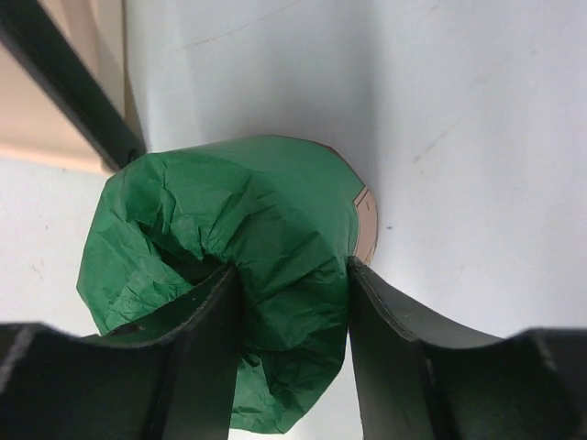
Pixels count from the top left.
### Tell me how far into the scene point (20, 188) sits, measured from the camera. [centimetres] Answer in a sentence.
Looking through the camera, point (20, 188) is about 29.8 centimetres away.

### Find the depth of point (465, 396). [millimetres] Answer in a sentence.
The depth of point (465, 396) is 49 millimetres.

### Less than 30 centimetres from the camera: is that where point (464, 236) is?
yes

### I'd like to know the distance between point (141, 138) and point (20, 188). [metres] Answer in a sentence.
The straight-line distance between point (141, 138) and point (20, 188) is 0.140 metres.

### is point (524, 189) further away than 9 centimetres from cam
yes

